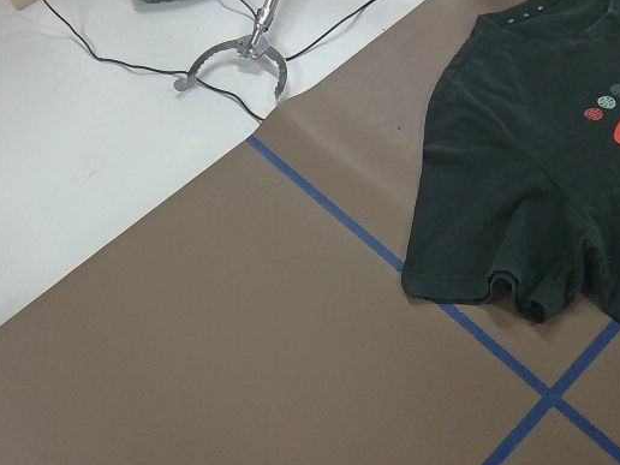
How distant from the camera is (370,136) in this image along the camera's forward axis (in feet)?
1.992

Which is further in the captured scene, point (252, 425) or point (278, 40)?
point (278, 40)

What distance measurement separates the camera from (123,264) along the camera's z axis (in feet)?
1.854

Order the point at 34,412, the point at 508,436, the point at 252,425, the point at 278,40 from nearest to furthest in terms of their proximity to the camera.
the point at 508,436, the point at 252,425, the point at 34,412, the point at 278,40

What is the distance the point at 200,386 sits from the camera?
0.493 m

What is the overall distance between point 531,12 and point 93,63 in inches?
25.08

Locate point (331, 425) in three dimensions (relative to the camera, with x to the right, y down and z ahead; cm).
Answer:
(1.8, 16.1, 46.1)

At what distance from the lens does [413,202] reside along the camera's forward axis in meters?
0.560

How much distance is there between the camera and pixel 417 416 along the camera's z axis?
455 millimetres

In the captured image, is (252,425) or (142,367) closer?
(252,425)

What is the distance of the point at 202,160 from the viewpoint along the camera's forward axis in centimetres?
75.4

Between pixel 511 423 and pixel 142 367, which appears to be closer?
pixel 511 423

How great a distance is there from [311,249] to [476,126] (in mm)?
217

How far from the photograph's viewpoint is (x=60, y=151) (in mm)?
796

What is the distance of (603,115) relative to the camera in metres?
0.578

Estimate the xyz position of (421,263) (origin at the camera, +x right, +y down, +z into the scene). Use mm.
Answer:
(104, 29, 520)

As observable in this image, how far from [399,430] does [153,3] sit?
0.798 metres

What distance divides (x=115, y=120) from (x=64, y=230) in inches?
7.22

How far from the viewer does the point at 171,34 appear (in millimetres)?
892

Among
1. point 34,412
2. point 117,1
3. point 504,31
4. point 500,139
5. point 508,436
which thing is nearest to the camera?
point 508,436

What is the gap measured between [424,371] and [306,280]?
13.7cm

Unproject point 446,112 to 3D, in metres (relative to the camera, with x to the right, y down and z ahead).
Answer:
(0.146, -0.129, 0.600)

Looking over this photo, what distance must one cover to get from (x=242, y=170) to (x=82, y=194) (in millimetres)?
274
